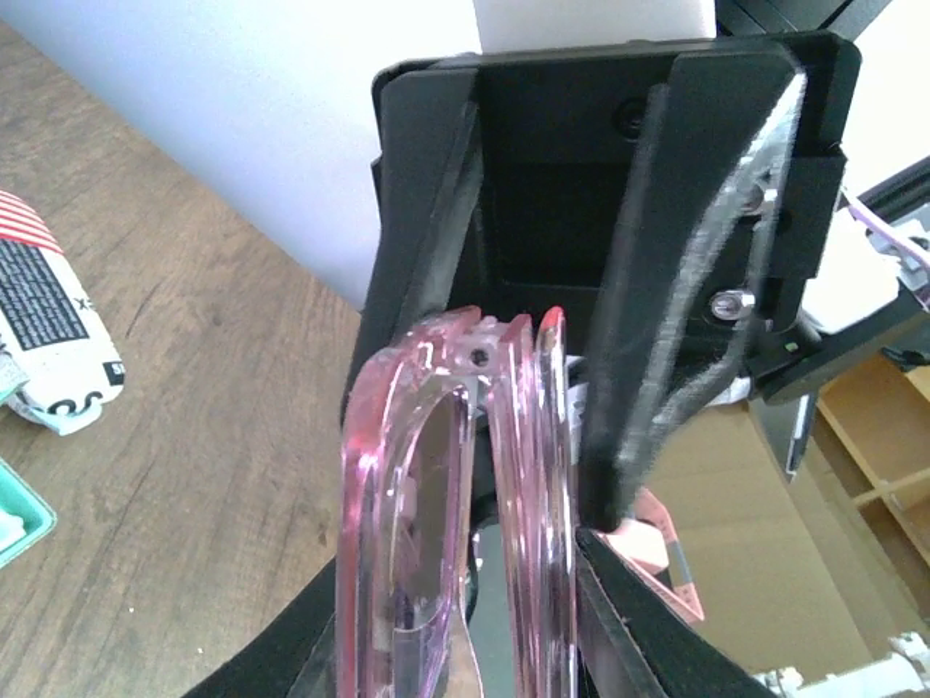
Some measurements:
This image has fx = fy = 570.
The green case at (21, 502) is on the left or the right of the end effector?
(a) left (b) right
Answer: (a) left
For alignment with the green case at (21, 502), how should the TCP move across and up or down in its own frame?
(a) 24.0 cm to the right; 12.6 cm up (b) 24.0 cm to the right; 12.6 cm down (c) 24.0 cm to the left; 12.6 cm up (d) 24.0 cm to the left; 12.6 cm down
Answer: (d) 24.0 cm to the left; 12.6 cm down
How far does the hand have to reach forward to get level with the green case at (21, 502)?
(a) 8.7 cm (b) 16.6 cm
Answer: (b) 16.6 cm
